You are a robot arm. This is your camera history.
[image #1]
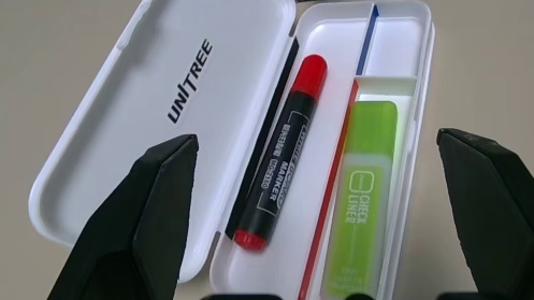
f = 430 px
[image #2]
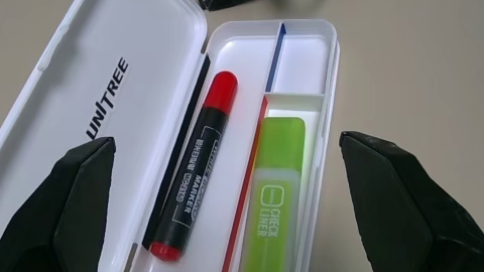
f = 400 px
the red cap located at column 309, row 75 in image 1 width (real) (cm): 1.6
